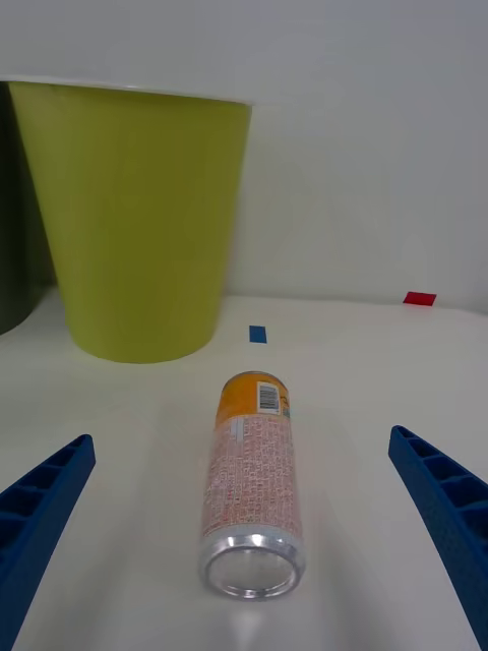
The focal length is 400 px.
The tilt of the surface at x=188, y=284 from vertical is 4 deg.
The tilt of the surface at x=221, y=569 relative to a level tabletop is 88 deg.
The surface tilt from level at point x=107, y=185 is 83 deg.
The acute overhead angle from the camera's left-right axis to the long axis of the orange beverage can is 90 deg.
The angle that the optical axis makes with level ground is 28 deg.
